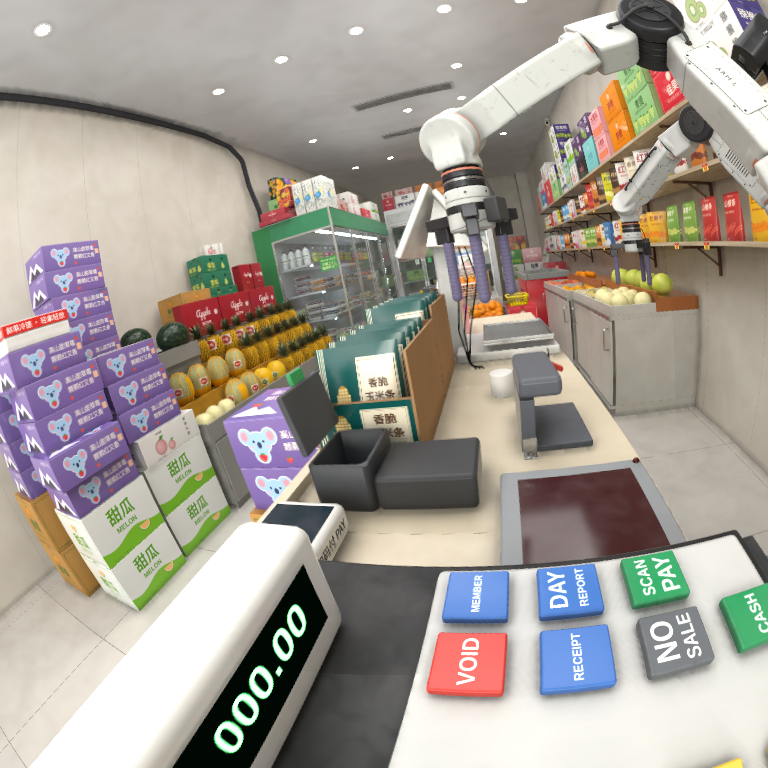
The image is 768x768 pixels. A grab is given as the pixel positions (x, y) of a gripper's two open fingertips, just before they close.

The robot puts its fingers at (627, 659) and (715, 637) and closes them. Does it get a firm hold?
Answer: Yes

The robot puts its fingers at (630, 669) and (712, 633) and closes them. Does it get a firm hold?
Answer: Yes

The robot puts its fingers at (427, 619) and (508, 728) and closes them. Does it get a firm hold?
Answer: No

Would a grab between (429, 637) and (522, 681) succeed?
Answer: Yes

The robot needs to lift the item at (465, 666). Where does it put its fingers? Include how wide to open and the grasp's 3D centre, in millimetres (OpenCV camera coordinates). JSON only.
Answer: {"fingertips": [[408, 692], [523, 637]], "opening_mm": 71, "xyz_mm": [46, 152, 155]}

